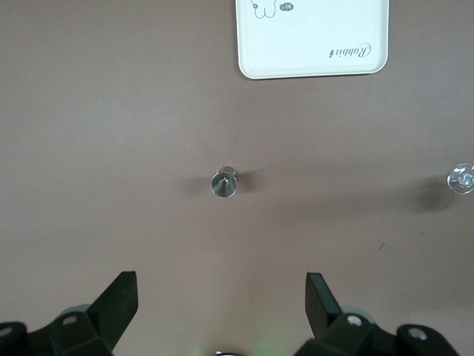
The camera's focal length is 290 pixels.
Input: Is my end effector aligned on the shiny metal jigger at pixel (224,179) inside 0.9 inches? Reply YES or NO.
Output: NO
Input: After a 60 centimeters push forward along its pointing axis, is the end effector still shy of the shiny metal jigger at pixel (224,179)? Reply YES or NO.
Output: NO
